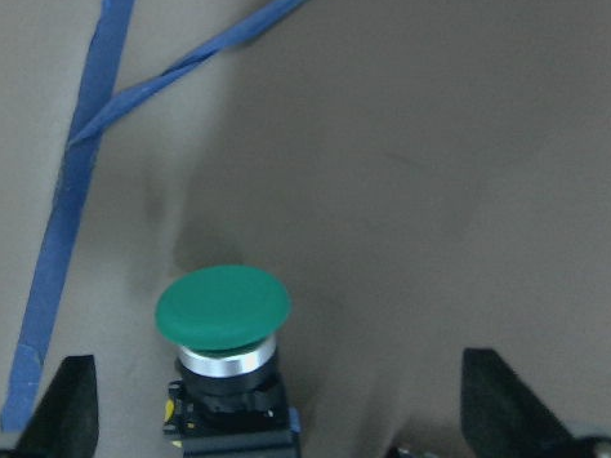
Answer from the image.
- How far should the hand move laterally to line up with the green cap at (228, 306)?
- Left: 0.012m
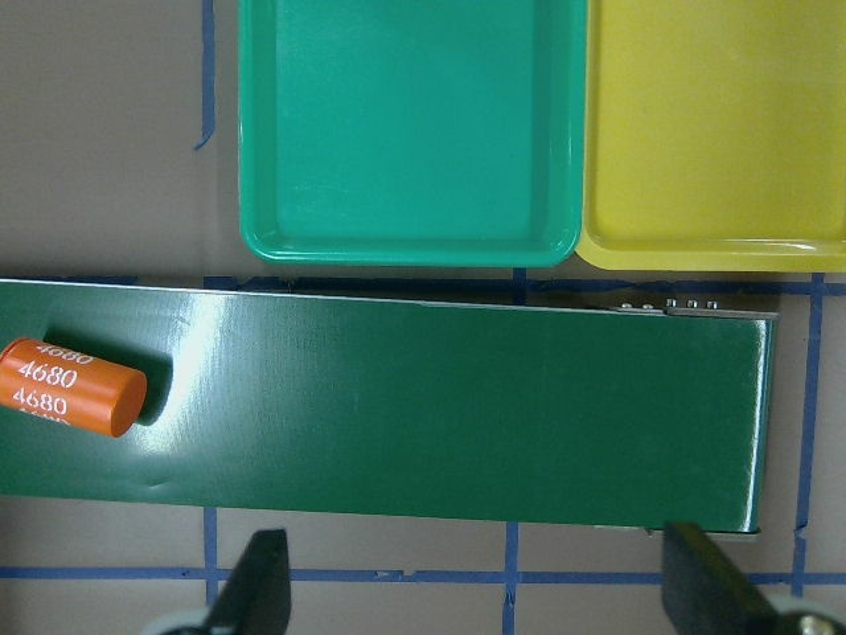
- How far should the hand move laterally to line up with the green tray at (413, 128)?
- Left: 0.023m
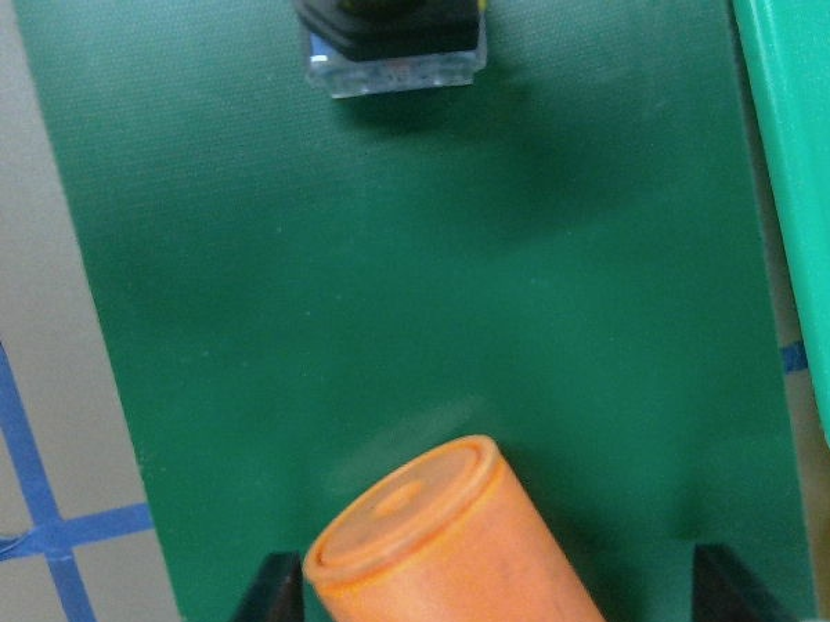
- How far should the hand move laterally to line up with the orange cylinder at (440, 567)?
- Left: 0.013m
